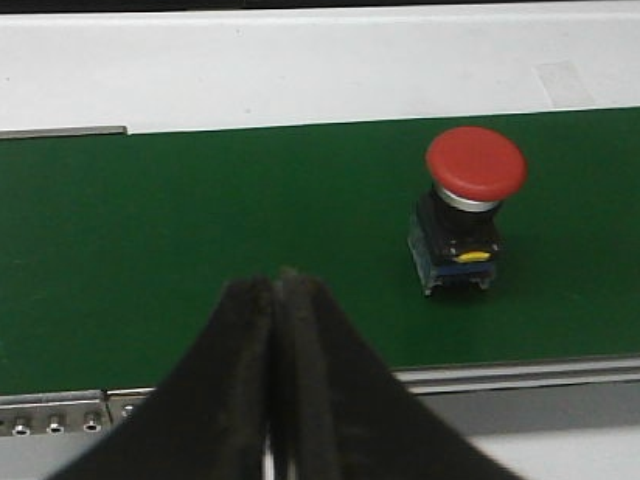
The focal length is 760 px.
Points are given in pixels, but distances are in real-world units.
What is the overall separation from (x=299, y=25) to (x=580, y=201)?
27.5 cm

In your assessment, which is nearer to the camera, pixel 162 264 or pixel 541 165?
pixel 162 264

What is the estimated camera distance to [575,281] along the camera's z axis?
14.23 inches

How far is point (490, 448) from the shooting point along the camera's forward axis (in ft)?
1.270

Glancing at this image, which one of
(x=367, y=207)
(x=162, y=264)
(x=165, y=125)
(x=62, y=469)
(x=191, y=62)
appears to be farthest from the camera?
(x=191, y=62)

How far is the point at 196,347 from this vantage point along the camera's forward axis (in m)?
0.095

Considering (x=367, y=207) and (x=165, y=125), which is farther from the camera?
(x=165, y=125)

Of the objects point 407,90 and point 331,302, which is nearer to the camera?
point 331,302

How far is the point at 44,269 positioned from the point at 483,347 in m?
0.200

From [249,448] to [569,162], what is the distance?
14.32 inches

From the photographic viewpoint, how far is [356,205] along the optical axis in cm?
38.4

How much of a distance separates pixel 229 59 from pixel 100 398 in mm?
305

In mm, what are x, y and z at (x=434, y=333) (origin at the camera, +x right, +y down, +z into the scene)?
(49, 40, 341)

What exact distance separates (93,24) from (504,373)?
0.405 meters

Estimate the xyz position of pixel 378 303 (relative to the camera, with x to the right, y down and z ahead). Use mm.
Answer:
(26, 28, 349)

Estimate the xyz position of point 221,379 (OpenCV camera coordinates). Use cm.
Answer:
(-1.1, 1.5, 8.7)

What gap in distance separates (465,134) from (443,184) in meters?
0.025

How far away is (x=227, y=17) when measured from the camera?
0.576m

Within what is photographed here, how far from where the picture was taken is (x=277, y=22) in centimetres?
57.6

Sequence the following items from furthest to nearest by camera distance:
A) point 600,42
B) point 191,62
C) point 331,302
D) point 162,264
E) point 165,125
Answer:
point 600,42, point 191,62, point 165,125, point 162,264, point 331,302

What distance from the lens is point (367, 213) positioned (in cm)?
38.1

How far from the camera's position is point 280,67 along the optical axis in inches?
21.44

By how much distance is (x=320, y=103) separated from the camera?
20.67 inches
